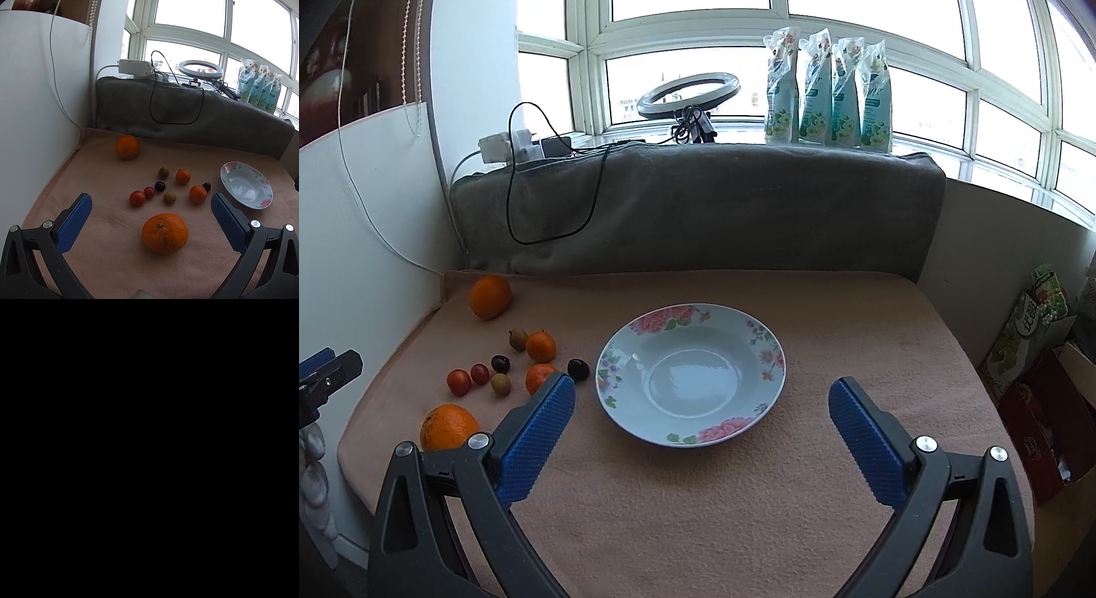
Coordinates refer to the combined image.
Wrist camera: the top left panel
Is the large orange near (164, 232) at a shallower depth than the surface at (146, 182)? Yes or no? Yes.
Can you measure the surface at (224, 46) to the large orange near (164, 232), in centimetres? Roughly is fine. My estimate is 129 centimetres.
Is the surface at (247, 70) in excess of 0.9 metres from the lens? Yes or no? No.
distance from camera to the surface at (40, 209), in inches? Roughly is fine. 8 inches.
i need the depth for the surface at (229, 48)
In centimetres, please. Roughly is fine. About 80 centimetres.
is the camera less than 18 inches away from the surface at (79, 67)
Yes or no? Yes.
